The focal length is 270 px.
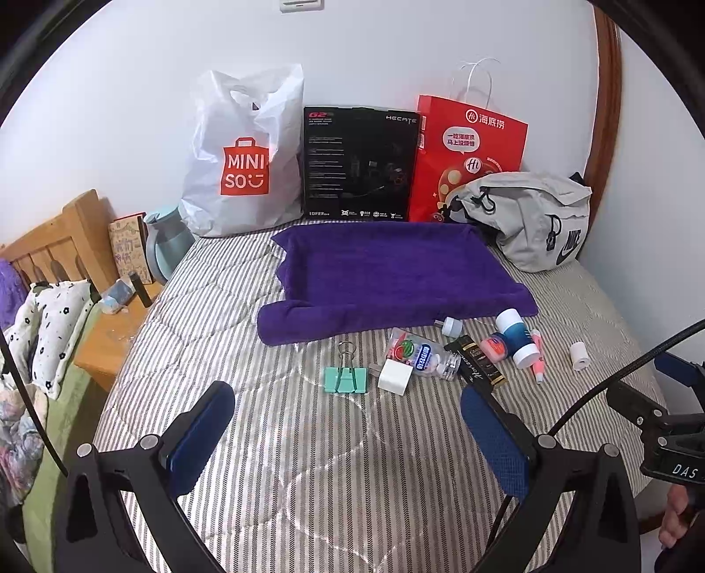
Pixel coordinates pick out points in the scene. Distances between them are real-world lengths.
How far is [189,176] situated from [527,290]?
1.993 feet

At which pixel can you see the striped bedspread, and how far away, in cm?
(309, 476), 20.1 cm

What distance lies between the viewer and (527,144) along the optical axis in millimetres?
471

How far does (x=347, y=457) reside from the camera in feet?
0.707

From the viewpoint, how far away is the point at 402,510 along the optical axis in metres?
0.178

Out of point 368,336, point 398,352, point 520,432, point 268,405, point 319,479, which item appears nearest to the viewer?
point 520,432

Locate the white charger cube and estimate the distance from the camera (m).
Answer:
(395, 376), 0.254 m

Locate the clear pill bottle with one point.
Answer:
(419, 353)

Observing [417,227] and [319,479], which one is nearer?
[319,479]

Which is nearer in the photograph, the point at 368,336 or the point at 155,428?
the point at 155,428

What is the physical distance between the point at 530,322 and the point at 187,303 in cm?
51.6

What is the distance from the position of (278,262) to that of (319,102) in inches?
12.98

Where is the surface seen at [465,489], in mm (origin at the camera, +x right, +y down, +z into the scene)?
(106, 165, 187)

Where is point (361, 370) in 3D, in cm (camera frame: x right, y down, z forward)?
(1.4, 6.4, 26.8)

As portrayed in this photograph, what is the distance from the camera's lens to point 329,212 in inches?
20.52

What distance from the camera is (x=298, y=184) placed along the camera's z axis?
478 mm

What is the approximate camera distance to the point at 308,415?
0.246m

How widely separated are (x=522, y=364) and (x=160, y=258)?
66.0 cm

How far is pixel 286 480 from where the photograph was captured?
7.73 inches

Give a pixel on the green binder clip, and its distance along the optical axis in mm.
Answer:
(346, 379), 266 mm

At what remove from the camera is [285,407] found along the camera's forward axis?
0.251m
